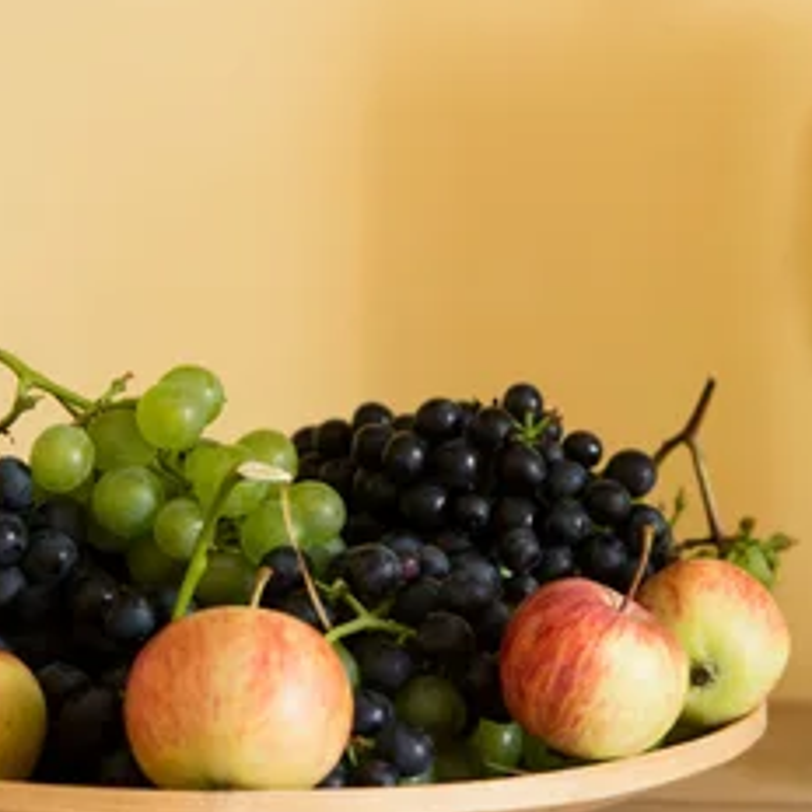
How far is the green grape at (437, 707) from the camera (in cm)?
114.2
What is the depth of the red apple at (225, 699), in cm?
108.9
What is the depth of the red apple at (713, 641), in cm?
119.3
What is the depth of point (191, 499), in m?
1.170
